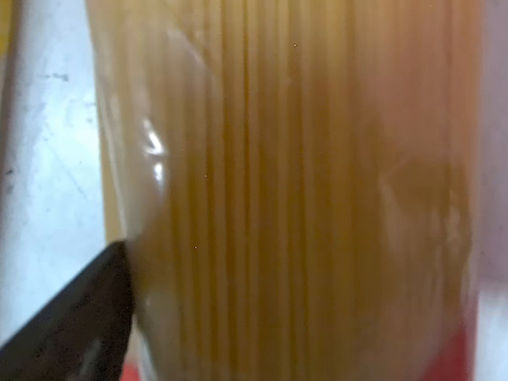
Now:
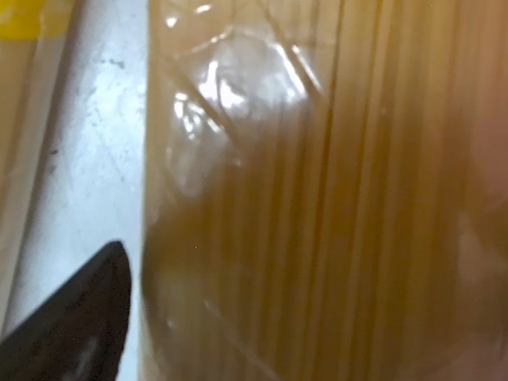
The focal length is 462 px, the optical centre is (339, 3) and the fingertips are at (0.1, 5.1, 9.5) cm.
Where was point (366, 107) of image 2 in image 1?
[276, 80]
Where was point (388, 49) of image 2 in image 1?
[289, 22]
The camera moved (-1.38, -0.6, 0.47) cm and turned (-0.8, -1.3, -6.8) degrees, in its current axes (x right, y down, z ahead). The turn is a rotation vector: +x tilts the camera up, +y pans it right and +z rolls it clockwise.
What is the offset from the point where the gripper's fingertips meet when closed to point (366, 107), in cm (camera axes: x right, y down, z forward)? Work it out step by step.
Same point in image 1: (276, 80)
Lens distortion: small
With the camera's turn undone = (276, 80) rotated by (0.8, 1.3, 6.8) degrees = (279, 66)
Disparity in x = 279 - 366 = -87 px
Pixels from centre = 279 - 339 = -60 px
Depth = (focal length · move right - pixels from centre · move ahead) / disparity = (462 · (-1.38) - (-60) · 0.47) / (-87) = (-637.56 - (-28.2)) / (-87) = -609.36 / (-87) = 7.0 cm
Right of the camera = (x - centre x) · depth / focal length = (366 - 339) · 7.0 / 462 = 0.4 cm
Down from the camera = (y - centre y) · depth / focal length = (107 - 3) · 7.0 / 462 = 1.6 cm
Offset = (right, down, depth) - fingertips = (0.4, 1.6, 7.0) - (0.1, 5.1, 9.5) = (0.3, -3.5, -2.5) cm
Between the fingers? no
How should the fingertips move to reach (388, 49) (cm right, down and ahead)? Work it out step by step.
Same point in image 1: (289, 22)
Lens distortion: small
With the camera's turn undone = (289, 22) rotated by (0.8, 1.3, 6.8) degrees = (298, 10)
Disparity in x = 298 - 388 = -90 px
Pixels from centre = 298 - 339 = -41 px
Depth = (focal length · move right - pixels from centre · move ahead) / disparity = (462 · (-1.38) - (-41) · 0.47) / (-90) = (-637.56 - (-19.27)) / (-90) = -618.29 / (-90) = 6.9 cm
Right of the camera = (x - centre x) · depth / focal length = (388 - 339) · 6.9 / 462 = 0.7 cm
Down from the camera = (y - centre y) · depth / focal length = (49 - 3) · 6.9 / 462 = 0.7 cm
Offset = (right, down, depth) - fingertips = (0.7, 0.7, 6.9) - (0.1, 5.1, 9.5) = (0.6, -4.4, -2.6) cm
Between the fingers? no
